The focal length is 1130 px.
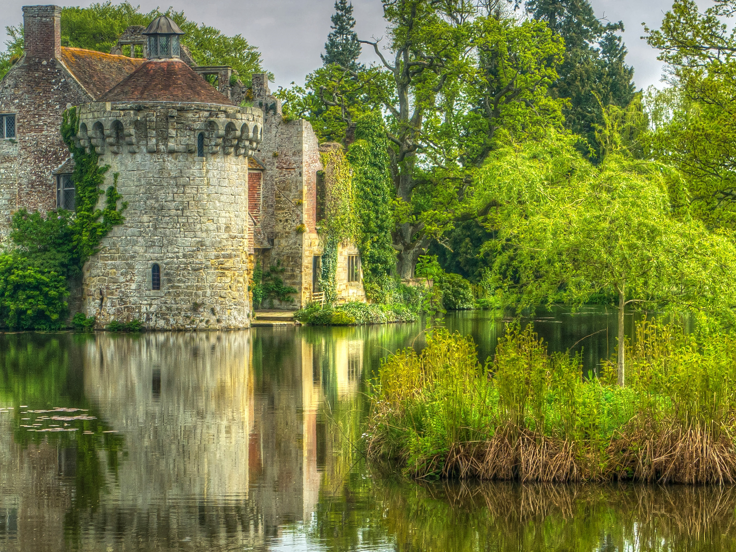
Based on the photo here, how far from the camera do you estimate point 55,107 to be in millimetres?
42111

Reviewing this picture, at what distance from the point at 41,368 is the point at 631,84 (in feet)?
156

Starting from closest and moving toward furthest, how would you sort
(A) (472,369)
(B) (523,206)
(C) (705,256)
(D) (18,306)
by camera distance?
(A) (472,369)
(C) (705,256)
(B) (523,206)
(D) (18,306)

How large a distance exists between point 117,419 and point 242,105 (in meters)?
24.6

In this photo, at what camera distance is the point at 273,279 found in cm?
4690

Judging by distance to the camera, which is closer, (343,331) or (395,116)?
(343,331)

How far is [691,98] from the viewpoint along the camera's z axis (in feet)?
84.9

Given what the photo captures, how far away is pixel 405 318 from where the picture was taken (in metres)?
49.2

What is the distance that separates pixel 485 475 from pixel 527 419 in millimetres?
748

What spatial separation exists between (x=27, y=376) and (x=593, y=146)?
1604 inches

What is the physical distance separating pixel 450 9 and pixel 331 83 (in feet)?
20.0

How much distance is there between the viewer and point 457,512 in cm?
1057

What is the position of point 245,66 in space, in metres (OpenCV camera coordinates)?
(-7.00, -11.99, 65.52)

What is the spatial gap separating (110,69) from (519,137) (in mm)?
17624

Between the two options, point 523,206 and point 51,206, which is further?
point 51,206

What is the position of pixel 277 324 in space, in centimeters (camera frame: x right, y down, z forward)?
(-340, 183, 4300)

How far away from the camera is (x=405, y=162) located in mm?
52012

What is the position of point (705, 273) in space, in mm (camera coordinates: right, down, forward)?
(4639, -40, 15374)

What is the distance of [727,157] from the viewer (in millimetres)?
24516

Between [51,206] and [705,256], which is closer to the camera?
[705,256]

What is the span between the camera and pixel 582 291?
16.2m

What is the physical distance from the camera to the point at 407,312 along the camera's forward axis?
164 feet

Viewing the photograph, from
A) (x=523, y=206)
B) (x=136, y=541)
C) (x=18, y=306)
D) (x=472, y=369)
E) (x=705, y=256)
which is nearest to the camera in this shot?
(x=136, y=541)
